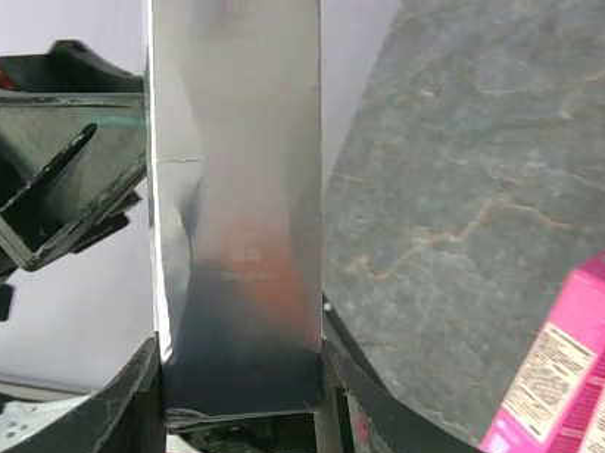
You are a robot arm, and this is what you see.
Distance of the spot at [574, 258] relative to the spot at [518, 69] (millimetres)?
159 millimetres
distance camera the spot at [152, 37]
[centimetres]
12 centimetres
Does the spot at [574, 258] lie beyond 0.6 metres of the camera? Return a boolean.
false
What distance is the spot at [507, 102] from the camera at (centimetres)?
44 centimetres
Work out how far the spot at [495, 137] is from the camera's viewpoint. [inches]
17 inches
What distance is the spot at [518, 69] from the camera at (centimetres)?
44 centimetres
